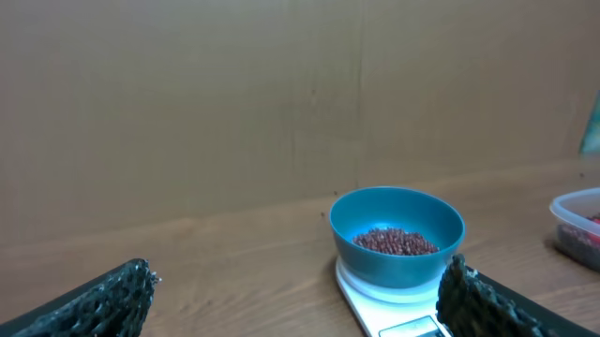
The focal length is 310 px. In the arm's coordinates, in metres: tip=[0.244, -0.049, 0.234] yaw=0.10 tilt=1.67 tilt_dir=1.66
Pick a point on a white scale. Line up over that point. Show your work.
White scale: pixel (395, 312)
Spot straight below the gripper: below the image
Error right in the image ≈ 0.103 m
Error up in the image ≈ 0.192 m
Image right, in the arm's axes = (cos(yaw), sin(yaw)) = (cos(0.10), sin(0.10)) = (0.995, 0.100)
Image up, in the arm's axes = (-sin(yaw), cos(yaw)) = (-0.100, 0.995)
Move = error right × image right + error up × image up = 0.103 × (0.995, 0.100) + 0.192 × (-0.100, 0.995) = (0.083, 0.201) m
Goal = tip + move = (0.244, -0.049) + (0.083, 0.201) = (0.327, 0.152) m
Distance to move = √(0.083² + 0.201²) = 0.217 m
Lined up already (within 0.02 m)? 0.217 ≥ 0.02, so no
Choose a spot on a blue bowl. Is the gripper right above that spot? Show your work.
Blue bowl: pixel (373, 207)
Spot straight below the gripper: below the image
Error right in the image ≈ 0.108 m
Error up in the image ≈ 0.344 m
Image right, in the arm's axes = (cos(yaw), sin(yaw)) = (cos(0.10), sin(0.10)) = (0.995, 0.100)
Image up, in the arm's axes = (-sin(yaw), cos(yaw)) = (-0.100, 0.995)
Move = error right × image right + error up × image up = 0.108 × (0.995, 0.100) + 0.344 × (-0.100, 0.995) = (0.073, 0.353) m
Goal = tip + move = (0.244, -0.049) + (0.073, 0.353) = (0.317, 0.304) m
Distance to move = √(0.073² + 0.353²) = 0.360 m
Lined up (within 0.02 m)? 0.360 ≥ 0.02, so no
